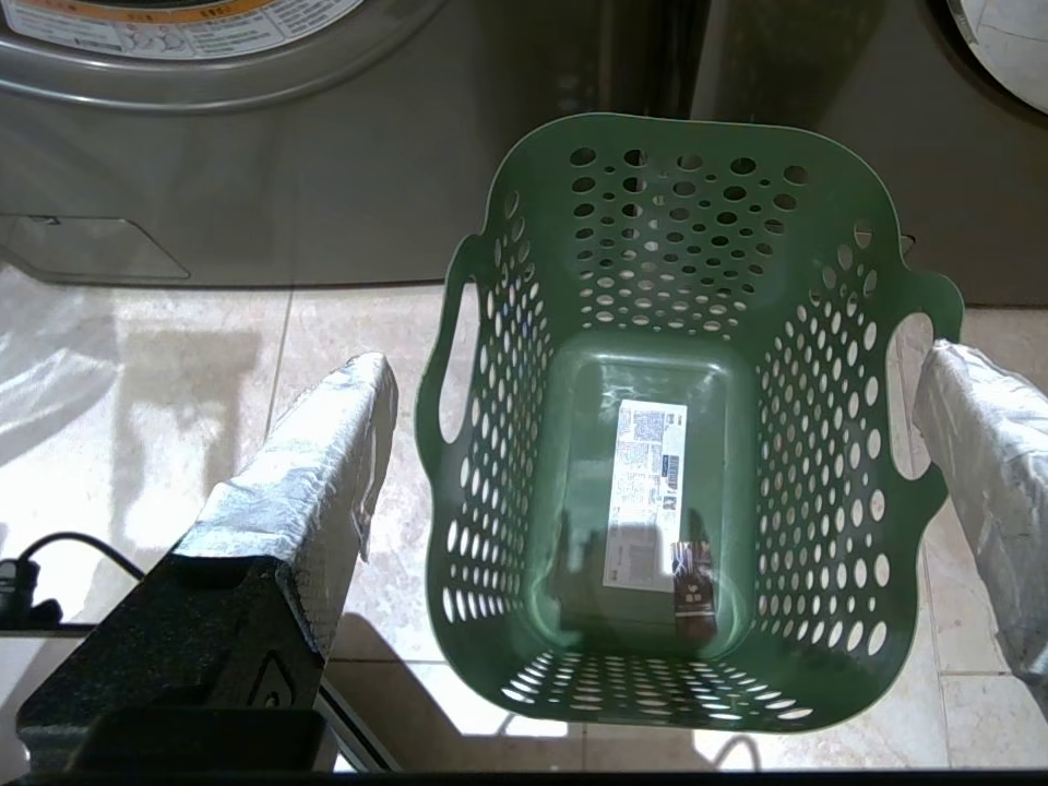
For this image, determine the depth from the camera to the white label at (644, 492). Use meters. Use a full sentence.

The camera sees the white label at (644, 492) at a depth of 0.721 meters.

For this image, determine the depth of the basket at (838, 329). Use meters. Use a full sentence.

The camera sees the basket at (838, 329) at a depth of 0.531 meters.

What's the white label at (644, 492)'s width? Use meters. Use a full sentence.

The true width of the white label at (644, 492) is 0.072 meters.

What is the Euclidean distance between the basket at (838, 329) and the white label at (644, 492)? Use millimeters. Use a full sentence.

The segment joining the basket at (838, 329) and the white label at (644, 492) has a length of 277 millimeters.

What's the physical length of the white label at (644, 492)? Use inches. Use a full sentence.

The longest visible dimension of the white label at (644, 492) is 7.5 inches.

